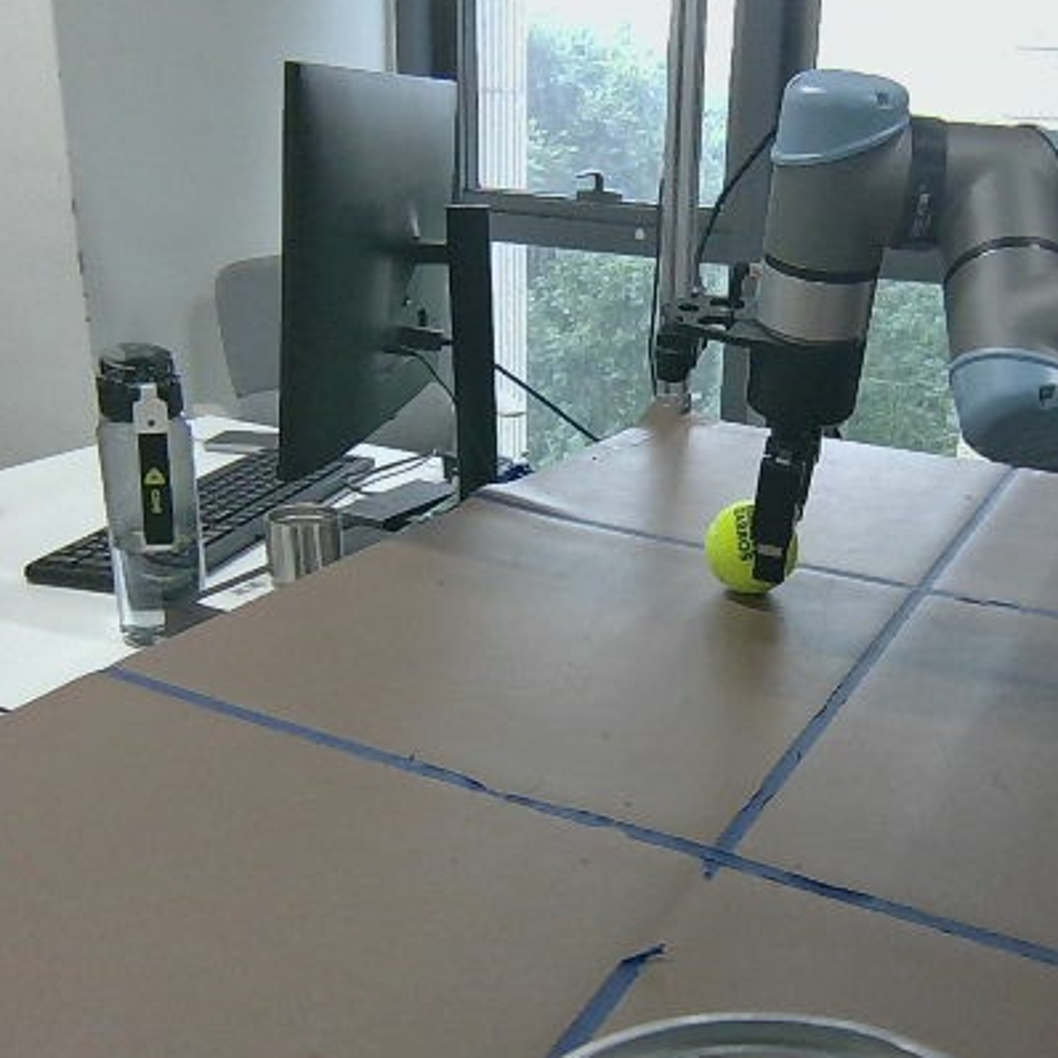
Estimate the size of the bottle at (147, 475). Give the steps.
Actual size ≈ 21.7 cm
Edge pixels: (132, 343), (165, 620)
Size in the image = √((165 - 132)² + (620 - 343)²) = 279 px
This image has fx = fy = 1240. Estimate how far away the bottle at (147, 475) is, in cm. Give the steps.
Distance from the camera = focal length × actual size / size in the image = 1240 × 21.7 / 279 = 96.4 cm
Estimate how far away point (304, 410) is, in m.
0.991
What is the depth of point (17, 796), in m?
0.609
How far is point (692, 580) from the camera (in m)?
0.937
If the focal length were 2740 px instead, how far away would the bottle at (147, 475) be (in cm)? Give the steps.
Distance from the camera = focal length × actual size / size in the image = 2740 × 21.7 / 279 = 213.1 cm
